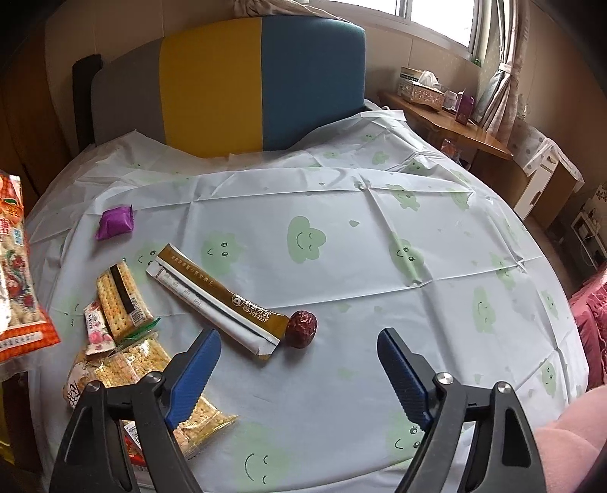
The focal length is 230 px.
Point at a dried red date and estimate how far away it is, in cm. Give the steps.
Location: (302, 328)
Edges: (295, 347), (307, 311)
Span in pixels = sqrt((307 - 295)^2 + (347 - 311)^2) = 38 px
Actual span ≈ 3.3 cm
Distance = focal length * actual span / span in pixels = 230 * 3.3 / 38 = 20.0 cm
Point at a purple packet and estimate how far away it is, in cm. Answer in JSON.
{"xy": [116, 222], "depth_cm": 24.4}
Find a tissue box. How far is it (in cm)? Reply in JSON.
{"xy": [421, 89], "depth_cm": 66.8}
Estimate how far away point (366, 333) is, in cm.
20.4
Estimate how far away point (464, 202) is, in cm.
33.6
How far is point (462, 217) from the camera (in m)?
0.312
